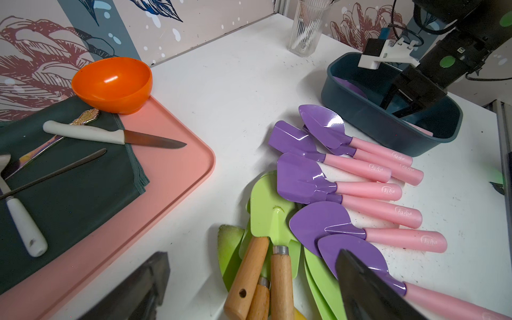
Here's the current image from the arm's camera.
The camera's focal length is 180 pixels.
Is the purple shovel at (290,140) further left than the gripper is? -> no
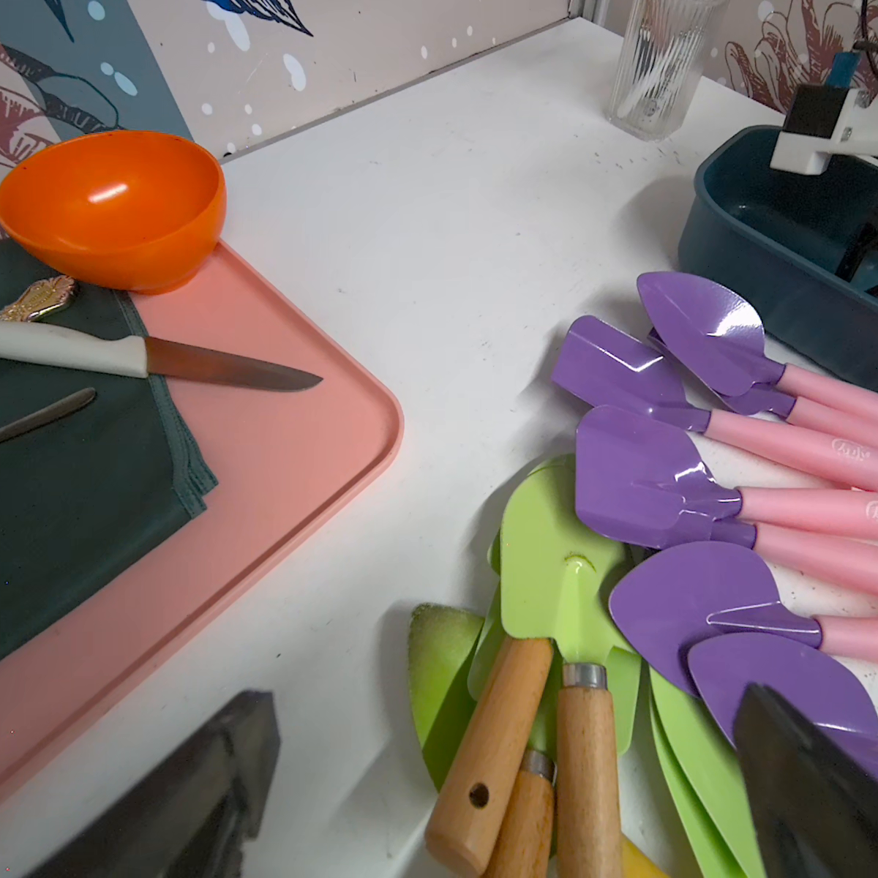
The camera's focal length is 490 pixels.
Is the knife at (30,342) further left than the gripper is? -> yes
